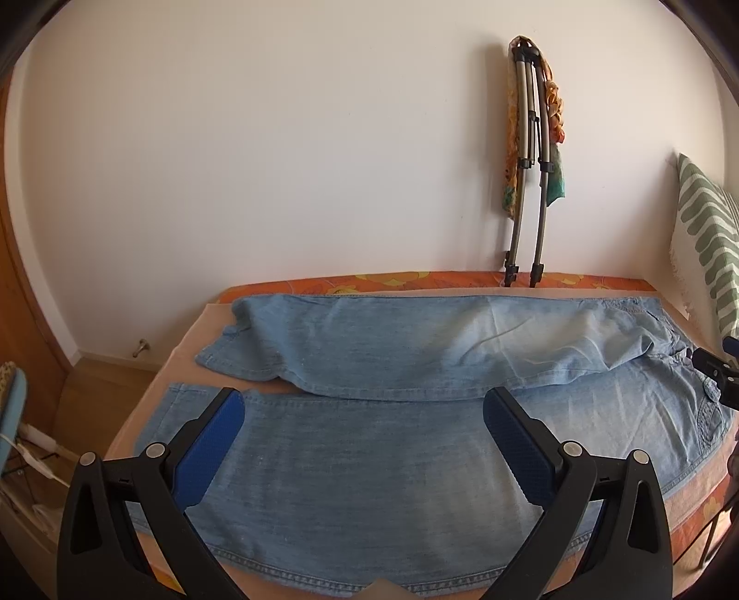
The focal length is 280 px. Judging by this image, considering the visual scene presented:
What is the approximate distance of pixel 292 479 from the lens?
0.244 m

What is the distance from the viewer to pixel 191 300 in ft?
2.310

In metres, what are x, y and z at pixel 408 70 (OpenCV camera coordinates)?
(0.075, -0.429, 0.376)

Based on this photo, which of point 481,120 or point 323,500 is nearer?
point 323,500

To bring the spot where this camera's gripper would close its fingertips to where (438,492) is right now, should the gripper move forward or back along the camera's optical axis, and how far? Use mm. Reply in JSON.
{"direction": "forward", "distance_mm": 89}

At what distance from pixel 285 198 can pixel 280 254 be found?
13.0cm

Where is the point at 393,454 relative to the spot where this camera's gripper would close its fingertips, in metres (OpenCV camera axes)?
(0.028, 0.115, 0.133)

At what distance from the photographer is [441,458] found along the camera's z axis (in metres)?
0.252

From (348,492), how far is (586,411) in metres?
0.289

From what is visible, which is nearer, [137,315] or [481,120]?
[481,120]

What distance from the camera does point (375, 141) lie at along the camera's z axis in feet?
1.517

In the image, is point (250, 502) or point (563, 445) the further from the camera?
point (250, 502)

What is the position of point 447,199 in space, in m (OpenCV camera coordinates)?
(0.161, -0.216, 0.518)

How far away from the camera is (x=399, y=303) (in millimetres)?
488

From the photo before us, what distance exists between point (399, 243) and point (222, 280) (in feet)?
1.460

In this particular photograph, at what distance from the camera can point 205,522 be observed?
19.1 centimetres

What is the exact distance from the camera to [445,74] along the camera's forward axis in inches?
14.72

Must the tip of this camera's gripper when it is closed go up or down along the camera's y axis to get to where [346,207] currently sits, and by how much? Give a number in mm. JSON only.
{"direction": "up", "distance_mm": 236}

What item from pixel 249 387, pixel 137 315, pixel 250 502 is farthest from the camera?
pixel 137 315

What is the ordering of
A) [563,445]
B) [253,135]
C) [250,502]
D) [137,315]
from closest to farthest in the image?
[563,445], [250,502], [253,135], [137,315]

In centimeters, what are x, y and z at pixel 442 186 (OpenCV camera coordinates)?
(14.9, -23.7, 50.5)

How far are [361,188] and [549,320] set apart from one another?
0.420m

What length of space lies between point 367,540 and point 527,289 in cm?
53.2

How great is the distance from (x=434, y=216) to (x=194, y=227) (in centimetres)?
55.1

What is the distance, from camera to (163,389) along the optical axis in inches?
14.62

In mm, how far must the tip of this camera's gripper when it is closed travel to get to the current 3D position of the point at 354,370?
243

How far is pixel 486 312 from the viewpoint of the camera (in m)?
0.427
